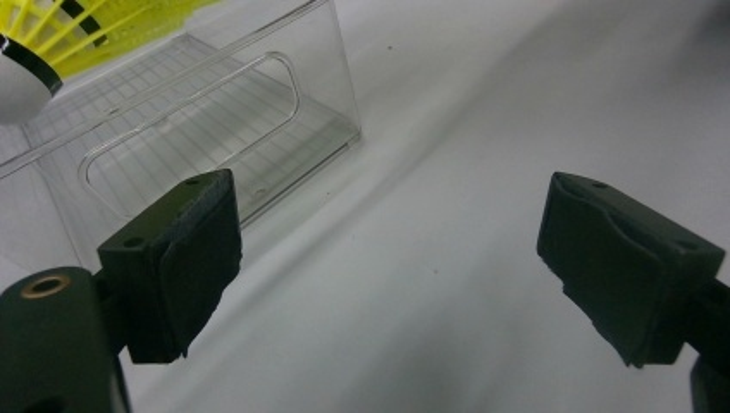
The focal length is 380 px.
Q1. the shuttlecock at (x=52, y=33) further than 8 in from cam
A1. no

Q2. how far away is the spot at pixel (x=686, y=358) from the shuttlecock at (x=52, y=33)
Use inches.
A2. The actual distance between the shuttlecock at (x=52, y=33) and the spot at pixel (x=686, y=358) is close to 9.2 in.

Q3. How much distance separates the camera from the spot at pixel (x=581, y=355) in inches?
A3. The spot at pixel (x=581, y=355) is at a depth of 4.8 in.

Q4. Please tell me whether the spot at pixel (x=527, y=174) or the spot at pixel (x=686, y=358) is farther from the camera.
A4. In this photo, of the spot at pixel (x=527, y=174) and the spot at pixel (x=686, y=358), the more distant one is the spot at pixel (x=527, y=174).

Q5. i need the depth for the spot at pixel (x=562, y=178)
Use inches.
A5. The distance between the lens and the spot at pixel (x=562, y=178) is 3.7 in.

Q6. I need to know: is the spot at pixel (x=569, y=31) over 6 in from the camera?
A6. yes

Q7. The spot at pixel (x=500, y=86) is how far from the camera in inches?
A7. The spot at pixel (x=500, y=86) has a depth from the camera of 8.5 in.

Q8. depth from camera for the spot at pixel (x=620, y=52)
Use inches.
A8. Seen from the camera, the spot at pixel (x=620, y=52) lies at a depth of 8.6 in.

